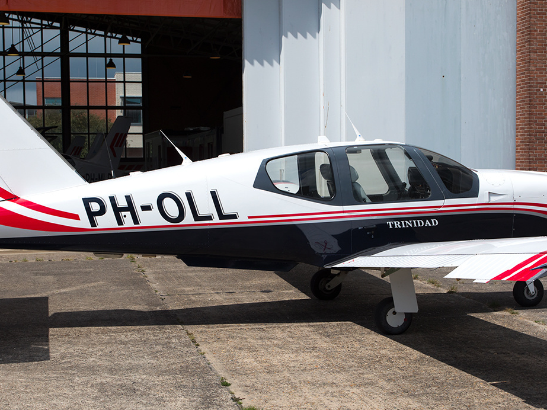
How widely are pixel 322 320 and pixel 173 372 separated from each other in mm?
2367

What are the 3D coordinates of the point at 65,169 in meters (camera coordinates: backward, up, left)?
(-6.99, 0.35, 2.07)

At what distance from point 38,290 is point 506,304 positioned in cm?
619

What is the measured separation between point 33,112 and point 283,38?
33.4 meters

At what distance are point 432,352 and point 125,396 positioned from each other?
2.78 m

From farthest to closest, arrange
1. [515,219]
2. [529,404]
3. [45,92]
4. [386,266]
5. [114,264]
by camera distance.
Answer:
1. [45,92]
2. [114,264]
3. [515,219]
4. [386,266]
5. [529,404]

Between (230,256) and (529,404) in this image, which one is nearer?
(529,404)

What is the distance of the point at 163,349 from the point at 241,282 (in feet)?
12.0

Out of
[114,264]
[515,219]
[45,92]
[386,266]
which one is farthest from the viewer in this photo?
[45,92]

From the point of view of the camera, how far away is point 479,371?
18.7ft

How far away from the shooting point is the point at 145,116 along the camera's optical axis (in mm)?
44335

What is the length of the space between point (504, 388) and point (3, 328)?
5046mm

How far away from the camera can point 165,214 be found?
6.87 metres

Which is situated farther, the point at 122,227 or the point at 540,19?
the point at 540,19

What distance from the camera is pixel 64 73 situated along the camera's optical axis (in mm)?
41253

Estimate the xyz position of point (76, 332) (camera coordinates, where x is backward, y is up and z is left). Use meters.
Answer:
(-7.17, -1.31, 2.01)

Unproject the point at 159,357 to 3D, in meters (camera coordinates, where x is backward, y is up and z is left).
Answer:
(-6.19, -1.35, 1.01)

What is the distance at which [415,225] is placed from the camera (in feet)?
23.7

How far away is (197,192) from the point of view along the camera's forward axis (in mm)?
6963

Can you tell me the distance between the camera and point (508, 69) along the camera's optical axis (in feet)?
45.7

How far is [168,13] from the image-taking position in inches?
520

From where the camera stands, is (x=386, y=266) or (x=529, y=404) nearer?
(x=529, y=404)

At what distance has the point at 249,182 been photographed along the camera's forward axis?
709cm
